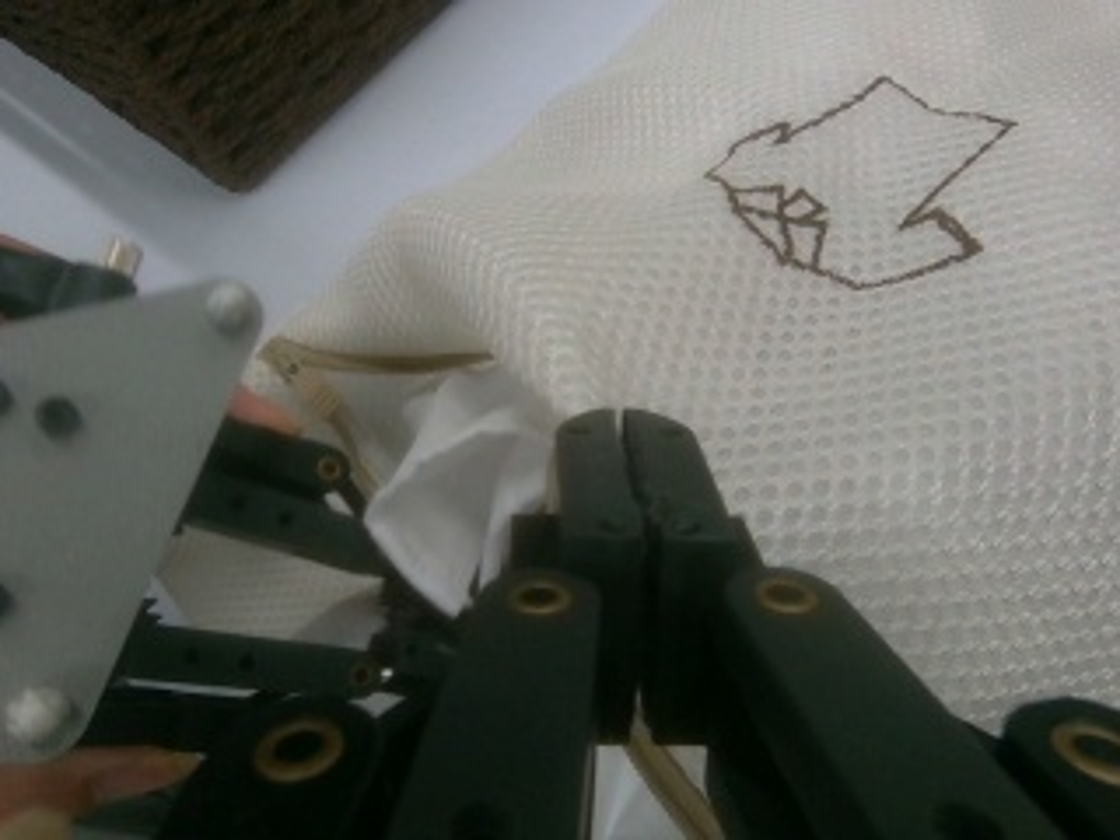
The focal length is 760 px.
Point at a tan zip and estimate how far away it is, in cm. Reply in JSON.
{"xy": [316, 383], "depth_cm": 20.5}
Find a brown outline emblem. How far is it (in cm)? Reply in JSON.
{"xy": [859, 187], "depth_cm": 18.8}
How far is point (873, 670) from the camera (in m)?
0.061
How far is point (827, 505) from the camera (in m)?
0.127
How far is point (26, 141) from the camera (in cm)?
34.2
